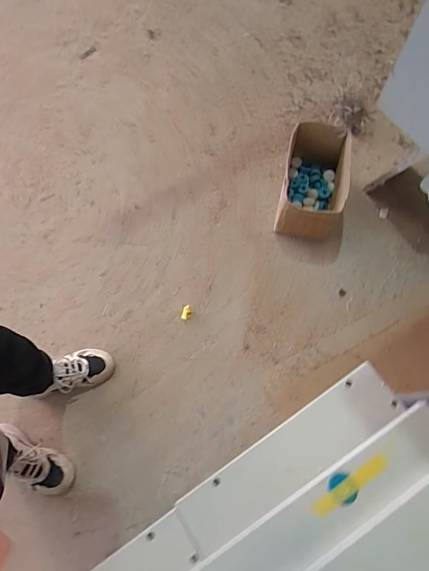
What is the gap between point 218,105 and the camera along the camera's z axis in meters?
1.209

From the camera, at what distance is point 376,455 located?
40.9 centimetres

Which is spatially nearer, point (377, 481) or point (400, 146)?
point (377, 481)

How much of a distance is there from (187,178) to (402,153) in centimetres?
73.3

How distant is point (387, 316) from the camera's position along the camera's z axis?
954 millimetres

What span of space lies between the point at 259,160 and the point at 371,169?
37.9cm

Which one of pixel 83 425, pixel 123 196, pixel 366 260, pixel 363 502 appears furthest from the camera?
pixel 123 196

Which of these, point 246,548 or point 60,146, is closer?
point 246,548

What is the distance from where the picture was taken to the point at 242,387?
89.0 centimetres

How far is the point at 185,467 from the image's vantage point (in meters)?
0.831

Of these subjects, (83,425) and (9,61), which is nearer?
(83,425)

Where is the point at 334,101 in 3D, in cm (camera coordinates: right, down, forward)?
(43.8, -67.1, 124.5)

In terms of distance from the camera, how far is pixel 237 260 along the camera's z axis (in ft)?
3.339

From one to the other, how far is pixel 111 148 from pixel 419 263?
106.6 centimetres

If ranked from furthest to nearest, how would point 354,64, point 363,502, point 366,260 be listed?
point 354,64, point 366,260, point 363,502

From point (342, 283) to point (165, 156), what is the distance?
2.283 feet

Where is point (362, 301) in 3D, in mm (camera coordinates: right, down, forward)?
(425, 48, 966)

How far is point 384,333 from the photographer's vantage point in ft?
3.079

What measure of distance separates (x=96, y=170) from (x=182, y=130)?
1.060 ft

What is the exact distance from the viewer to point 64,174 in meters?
1.132

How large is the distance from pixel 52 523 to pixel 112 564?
1.568 ft

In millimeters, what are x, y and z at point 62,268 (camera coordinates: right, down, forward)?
(-455, -52, 1015)

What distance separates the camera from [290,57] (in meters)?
1.332
